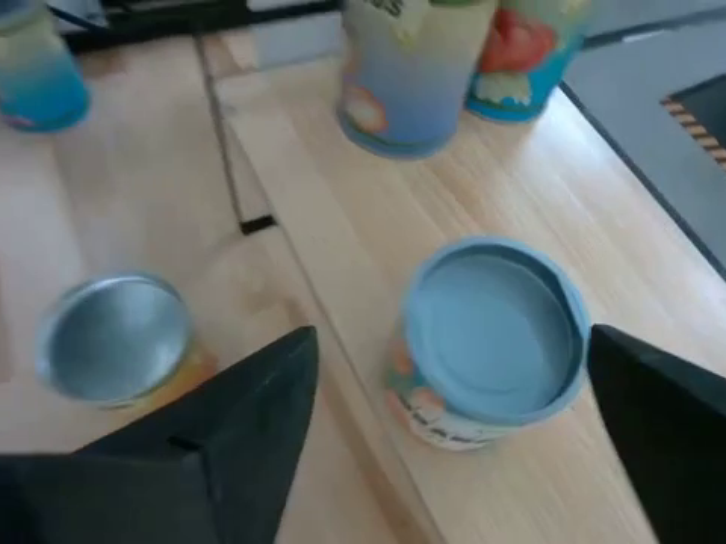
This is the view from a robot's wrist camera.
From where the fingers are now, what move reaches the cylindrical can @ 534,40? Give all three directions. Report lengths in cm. Right by 4.5 cm, then up by 7.7 cm, then forward by 16.8 cm.
